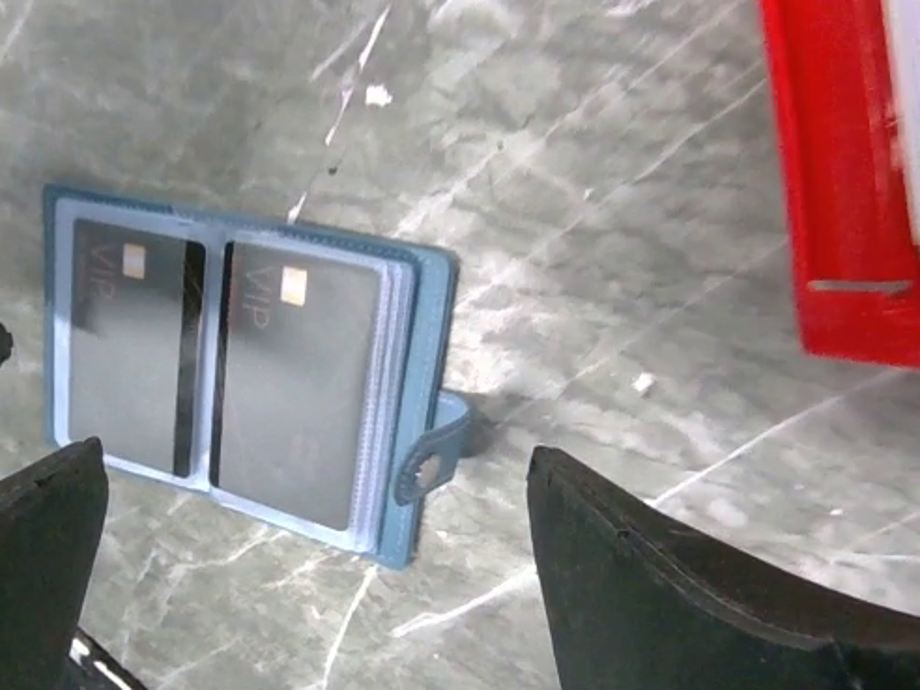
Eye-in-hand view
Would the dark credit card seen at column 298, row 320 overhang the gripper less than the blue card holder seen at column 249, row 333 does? yes
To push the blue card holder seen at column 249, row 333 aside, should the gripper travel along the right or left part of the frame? left
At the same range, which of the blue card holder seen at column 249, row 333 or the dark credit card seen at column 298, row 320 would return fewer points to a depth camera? the dark credit card
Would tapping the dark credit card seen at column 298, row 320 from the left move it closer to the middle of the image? yes
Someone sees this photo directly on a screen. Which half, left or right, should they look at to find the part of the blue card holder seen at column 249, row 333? left
